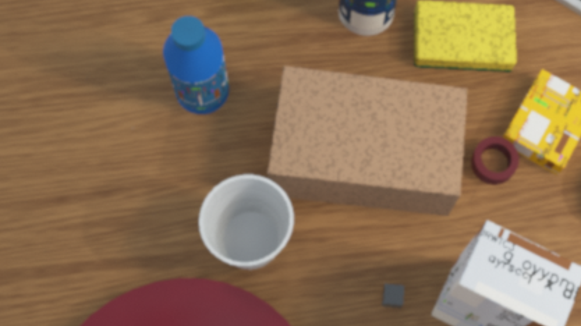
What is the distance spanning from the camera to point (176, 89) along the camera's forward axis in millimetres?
945

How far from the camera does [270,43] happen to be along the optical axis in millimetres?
1008

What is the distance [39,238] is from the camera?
0.946 metres

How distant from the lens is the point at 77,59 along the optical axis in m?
1.004

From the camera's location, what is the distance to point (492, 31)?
3.224 ft

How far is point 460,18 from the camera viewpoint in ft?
3.240

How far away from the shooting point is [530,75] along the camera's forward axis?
99.5 cm

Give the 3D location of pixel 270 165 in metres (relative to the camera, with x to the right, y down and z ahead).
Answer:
(-0.018, 0.002, 0.883)

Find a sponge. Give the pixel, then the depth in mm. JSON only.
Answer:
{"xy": [464, 36], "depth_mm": 981}

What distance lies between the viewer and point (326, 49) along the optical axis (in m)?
1.006
